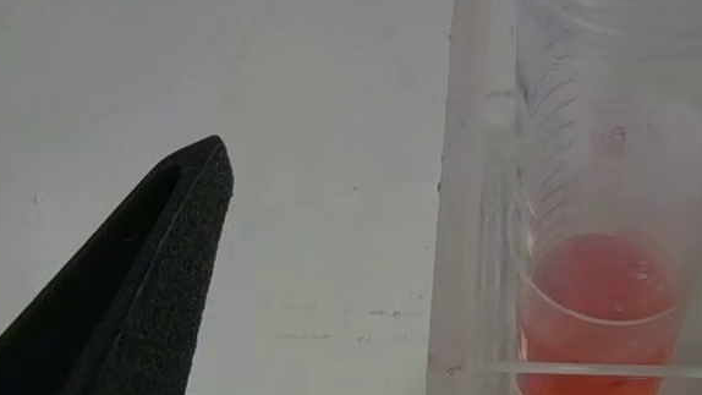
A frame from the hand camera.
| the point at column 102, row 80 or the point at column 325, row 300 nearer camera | the point at column 325, row 300 |
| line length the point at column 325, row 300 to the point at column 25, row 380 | 11.9cm |
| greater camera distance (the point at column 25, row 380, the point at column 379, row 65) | the point at column 379, row 65 |
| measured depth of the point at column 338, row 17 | 24.3cm |
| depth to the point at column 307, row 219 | 21.2cm |
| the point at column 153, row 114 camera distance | 23.6cm |
